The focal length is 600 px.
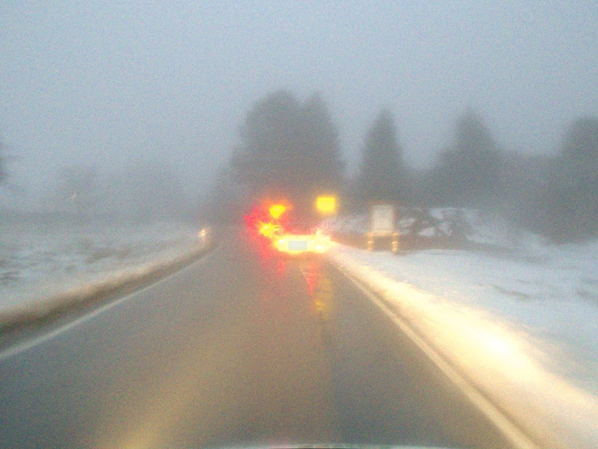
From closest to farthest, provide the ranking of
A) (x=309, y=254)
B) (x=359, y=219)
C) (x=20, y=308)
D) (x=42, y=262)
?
(x=20, y=308) < (x=42, y=262) < (x=309, y=254) < (x=359, y=219)

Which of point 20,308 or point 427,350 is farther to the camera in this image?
point 20,308

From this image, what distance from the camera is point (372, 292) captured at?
44.1 ft

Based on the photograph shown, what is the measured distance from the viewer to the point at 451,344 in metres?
7.72

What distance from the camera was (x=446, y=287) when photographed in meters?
14.2

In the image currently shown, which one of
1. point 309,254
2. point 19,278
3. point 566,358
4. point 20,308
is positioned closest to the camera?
point 566,358

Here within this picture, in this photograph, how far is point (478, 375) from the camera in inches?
248

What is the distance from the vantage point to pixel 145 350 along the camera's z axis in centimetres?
727

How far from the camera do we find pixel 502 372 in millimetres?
6222

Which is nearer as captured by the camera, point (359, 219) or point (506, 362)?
point (506, 362)

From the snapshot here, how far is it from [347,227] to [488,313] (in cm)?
2529

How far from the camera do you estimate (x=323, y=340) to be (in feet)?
26.1

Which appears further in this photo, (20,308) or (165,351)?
(20,308)

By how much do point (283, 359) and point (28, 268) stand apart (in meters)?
14.0

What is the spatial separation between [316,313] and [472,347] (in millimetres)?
27232

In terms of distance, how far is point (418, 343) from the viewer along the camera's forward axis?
25.6 feet

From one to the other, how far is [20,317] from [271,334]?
416 cm

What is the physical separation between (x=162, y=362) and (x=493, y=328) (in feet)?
13.4

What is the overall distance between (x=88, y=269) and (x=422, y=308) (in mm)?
11392

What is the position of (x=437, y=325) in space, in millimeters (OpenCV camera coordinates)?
(2109, 1461, 9151)

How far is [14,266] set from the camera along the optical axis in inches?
730

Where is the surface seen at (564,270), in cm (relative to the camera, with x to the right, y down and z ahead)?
(936, 156, 2109)

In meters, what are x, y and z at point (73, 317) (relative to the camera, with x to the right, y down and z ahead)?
(-3.71, 1.45, 10.02)
